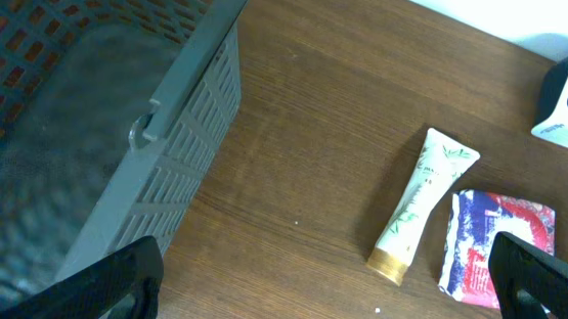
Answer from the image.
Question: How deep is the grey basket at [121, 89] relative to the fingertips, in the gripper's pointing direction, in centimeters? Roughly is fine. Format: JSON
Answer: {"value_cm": 34}

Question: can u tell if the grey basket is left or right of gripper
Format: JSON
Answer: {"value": "left"}

